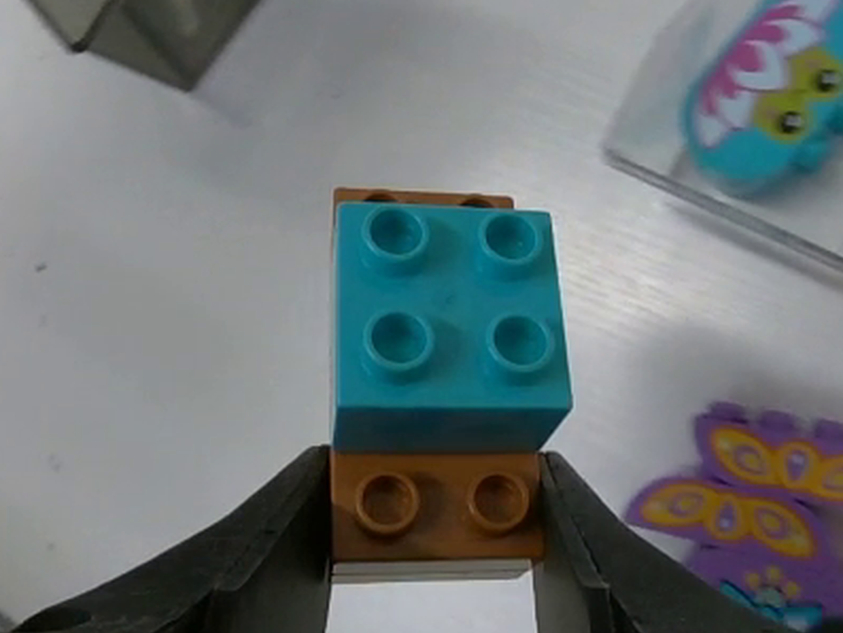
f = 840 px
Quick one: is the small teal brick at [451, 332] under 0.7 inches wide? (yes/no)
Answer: no
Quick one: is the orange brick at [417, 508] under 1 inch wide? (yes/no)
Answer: yes
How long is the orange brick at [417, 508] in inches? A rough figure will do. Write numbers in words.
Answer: one inch
